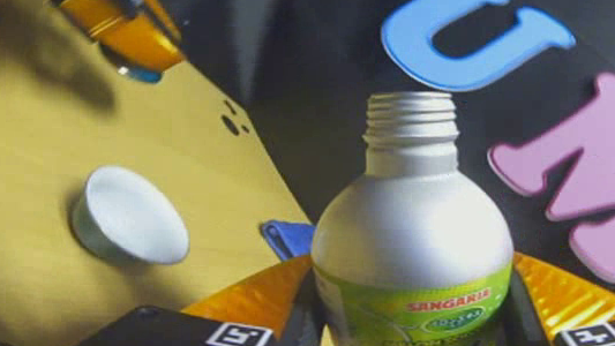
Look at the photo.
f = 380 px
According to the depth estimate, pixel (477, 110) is 22 inches from the camera.
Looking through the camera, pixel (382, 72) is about 24 inches away.
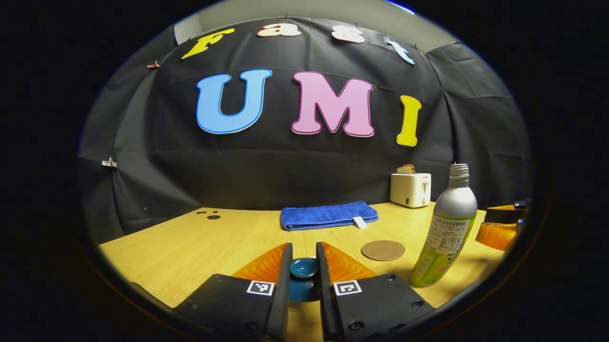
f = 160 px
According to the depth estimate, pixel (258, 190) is 24 inches from the camera.
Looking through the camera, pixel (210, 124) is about 20 inches away.
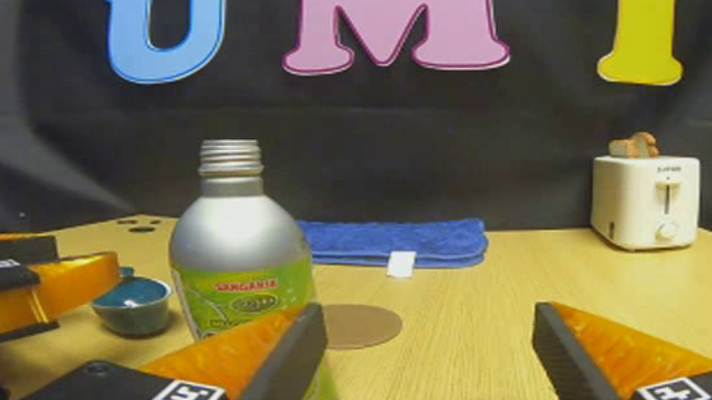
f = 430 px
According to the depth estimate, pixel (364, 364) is 12 inches from the camera.
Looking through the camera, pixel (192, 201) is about 31 inches away.
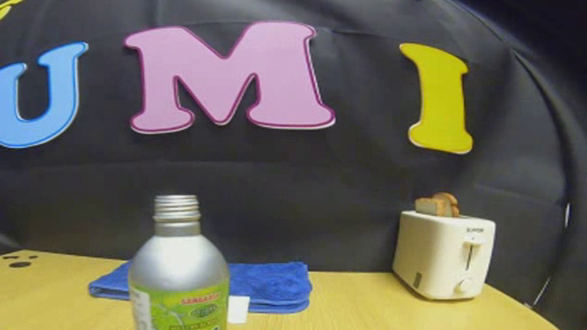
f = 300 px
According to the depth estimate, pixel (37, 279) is 14 inches from the camera.
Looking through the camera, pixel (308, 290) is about 16 inches away.
